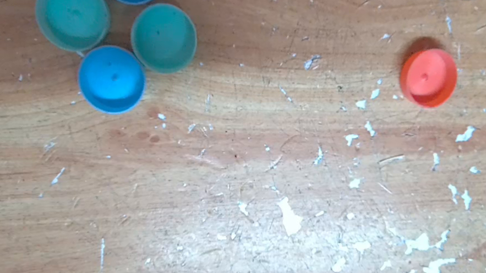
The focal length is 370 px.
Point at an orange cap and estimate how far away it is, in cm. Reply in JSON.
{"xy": [427, 72], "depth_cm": 18.2}
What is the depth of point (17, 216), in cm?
16.8
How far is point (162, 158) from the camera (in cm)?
17.3
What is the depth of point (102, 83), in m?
0.16
